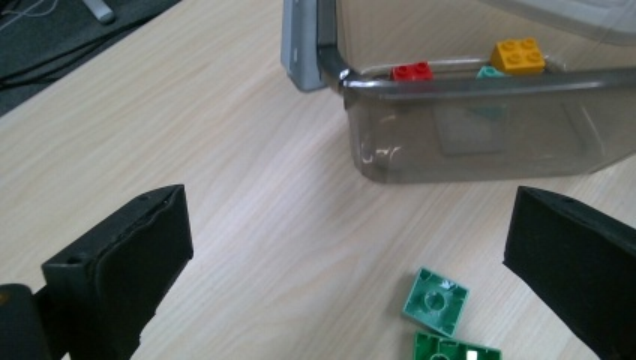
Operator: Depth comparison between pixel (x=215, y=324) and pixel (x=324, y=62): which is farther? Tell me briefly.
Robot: Between pixel (x=324, y=62) and pixel (x=215, y=324), the one that lies farther from the camera is pixel (x=215, y=324).
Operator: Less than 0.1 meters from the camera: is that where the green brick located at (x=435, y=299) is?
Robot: no
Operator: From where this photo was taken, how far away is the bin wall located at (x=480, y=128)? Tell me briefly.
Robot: The estimated depth of the bin wall located at (x=480, y=128) from the camera is 0.17 meters.
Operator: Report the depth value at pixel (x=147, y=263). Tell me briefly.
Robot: Pixel (x=147, y=263) appears at a camera distance of 0.07 meters.
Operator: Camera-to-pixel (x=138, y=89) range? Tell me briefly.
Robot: In camera coordinates, pixel (x=138, y=89) has a depth of 0.34 meters.
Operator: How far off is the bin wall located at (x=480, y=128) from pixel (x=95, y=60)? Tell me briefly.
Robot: The distance from pixel (x=95, y=60) to the bin wall located at (x=480, y=128) is 0.40 meters.
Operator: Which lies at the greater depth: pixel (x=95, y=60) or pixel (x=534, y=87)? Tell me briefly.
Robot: Of pixel (x=95, y=60) and pixel (x=534, y=87), the one sitting further away is pixel (x=95, y=60).
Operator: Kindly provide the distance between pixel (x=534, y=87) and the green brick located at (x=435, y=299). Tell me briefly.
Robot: Straight-line distance, pixel (x=534, y=87) to the green brick located at (x=435, y=299): 0.14 meters.
